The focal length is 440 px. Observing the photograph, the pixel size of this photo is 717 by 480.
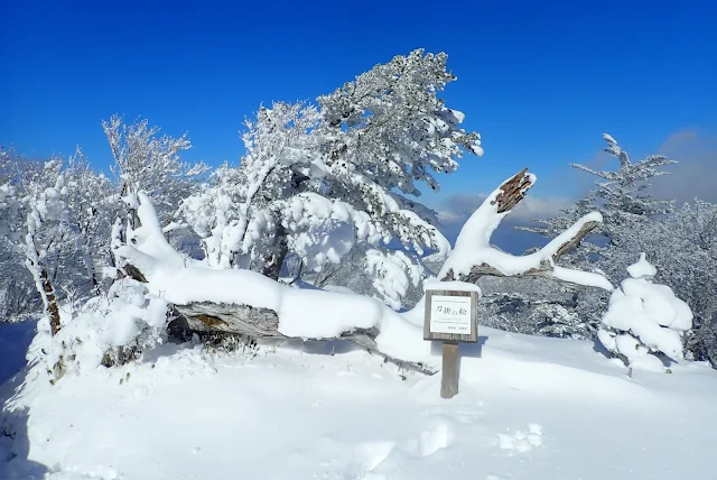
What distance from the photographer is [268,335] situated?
6988mm

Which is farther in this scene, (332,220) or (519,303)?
(519,303)

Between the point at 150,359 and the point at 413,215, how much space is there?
6.94m

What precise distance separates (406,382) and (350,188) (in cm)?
629

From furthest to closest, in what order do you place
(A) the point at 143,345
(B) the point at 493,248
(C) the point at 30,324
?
(C) the point at 30,324 > (B) the point at 493,248 > (A) the point at 143,345

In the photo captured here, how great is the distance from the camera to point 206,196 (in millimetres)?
9695

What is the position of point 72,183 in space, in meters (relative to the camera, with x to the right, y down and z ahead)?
(-7.35, -1.45, 11.30)

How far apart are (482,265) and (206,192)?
6.25 metres

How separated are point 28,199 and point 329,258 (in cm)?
674

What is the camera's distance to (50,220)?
9.25m

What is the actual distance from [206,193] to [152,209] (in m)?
1.50

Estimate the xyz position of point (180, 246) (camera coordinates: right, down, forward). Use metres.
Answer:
(-7.12, 0.25, 17.64)

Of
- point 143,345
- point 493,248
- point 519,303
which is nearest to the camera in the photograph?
point 143,345

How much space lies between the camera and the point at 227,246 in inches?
346

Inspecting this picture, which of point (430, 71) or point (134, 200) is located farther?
point (430, 71)

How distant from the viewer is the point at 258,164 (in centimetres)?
967

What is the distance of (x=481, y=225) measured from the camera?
8.03 meters

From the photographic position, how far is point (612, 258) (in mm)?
15750

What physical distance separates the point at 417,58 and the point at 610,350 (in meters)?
8.04

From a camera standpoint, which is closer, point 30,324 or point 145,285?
point 145,285

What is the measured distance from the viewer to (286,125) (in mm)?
10570

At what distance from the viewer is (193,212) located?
31.4 ft

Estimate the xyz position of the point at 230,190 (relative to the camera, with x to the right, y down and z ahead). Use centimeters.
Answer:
(-290, -113, 995)
